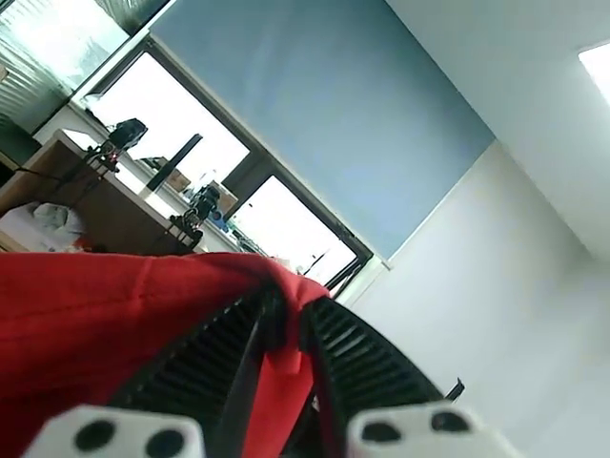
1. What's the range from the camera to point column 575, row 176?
265.7 cm
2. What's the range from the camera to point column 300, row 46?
254.6 cm
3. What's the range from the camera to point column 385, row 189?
276.2 cm
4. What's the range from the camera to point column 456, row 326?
291.2 cm
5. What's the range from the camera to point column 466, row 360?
293.8 cm
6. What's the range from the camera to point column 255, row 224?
280.8 cm
